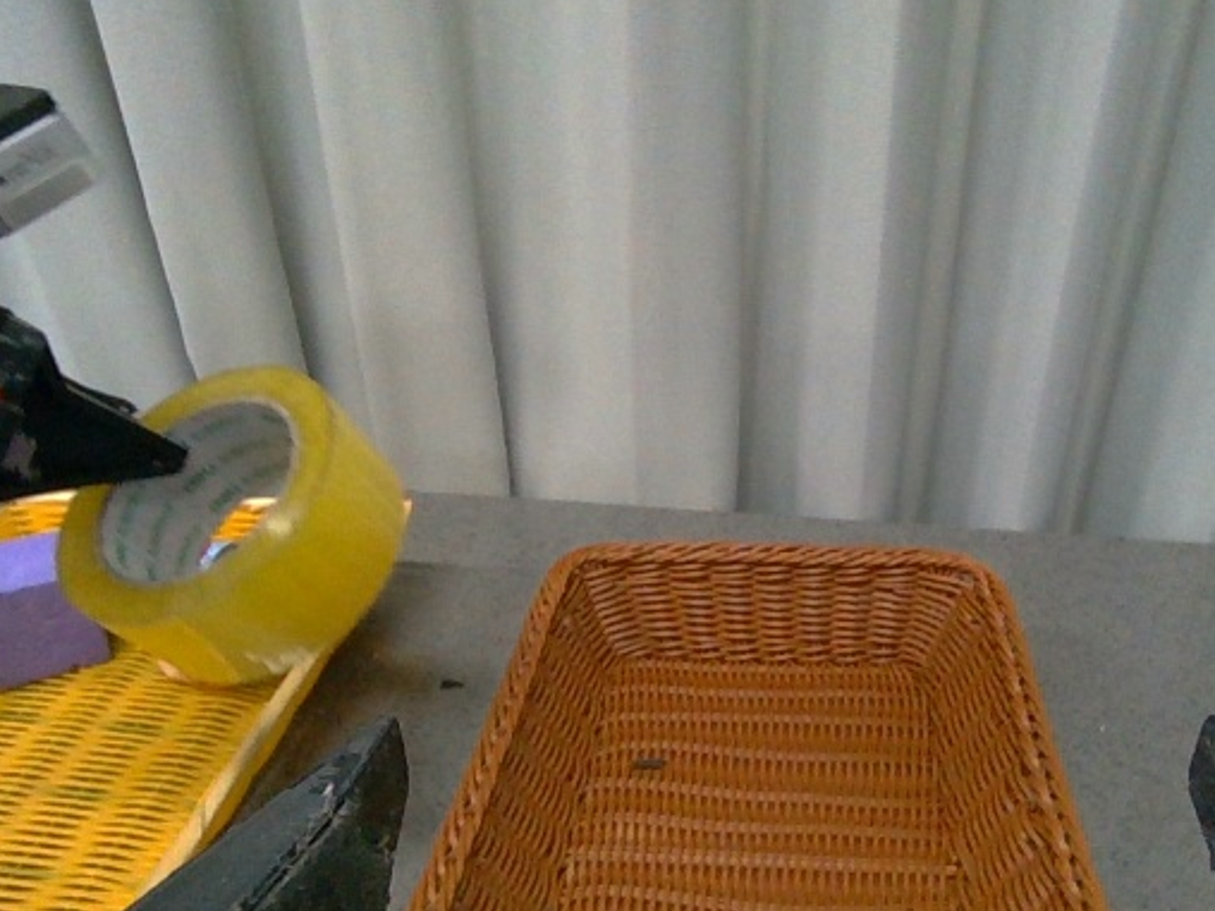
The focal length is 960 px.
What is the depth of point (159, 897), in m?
0.074
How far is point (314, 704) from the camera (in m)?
0.522
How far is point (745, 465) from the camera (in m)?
0.717
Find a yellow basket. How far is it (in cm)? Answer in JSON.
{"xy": [87, 783], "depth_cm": 46.0}
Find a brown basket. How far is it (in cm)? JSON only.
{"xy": [761, 842], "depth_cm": 42.5}
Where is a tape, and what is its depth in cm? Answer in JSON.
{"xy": [261, 431], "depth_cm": 45.7}
